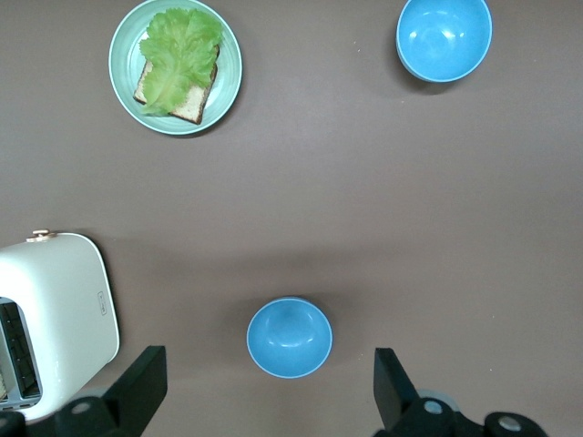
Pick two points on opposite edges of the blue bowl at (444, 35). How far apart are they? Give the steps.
Actual span ≈ 13.3 cm
Opposite edges: (396, 40), (490, 40)
Apparent span = 490 − 396 = 94 px
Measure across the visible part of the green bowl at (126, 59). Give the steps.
Actual span ≈ 19.9 cm
Opposite edges: (109, 67), (241, 67)
Apparent span = 241 − 109 = 132 px
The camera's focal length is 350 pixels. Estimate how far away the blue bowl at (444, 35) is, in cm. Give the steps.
Distance from the camera = focal length × actual span ÷ apparent span = 350 × 13.3 ÷ 94 = 49.5 cm
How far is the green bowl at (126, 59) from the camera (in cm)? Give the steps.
Distance from the camera = focal length × actual span ÷ apparent span = 350 × 19.9 ÷ 132 = 52.8 cm
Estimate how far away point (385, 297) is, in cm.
59.8
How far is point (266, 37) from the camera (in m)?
0.542
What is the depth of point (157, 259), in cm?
59.0
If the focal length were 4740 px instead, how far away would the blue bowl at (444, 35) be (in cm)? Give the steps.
Distance from the camera = focal length × actual span ÷ apparent span = 4740 × 13.3 ÷ 94 = 670.7 cm
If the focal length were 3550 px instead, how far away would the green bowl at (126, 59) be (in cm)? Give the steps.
Distance from the camera = focal length × actual span ÷ apparent span = 3550 × 19.9 ÷ 132 = 535.2 cm
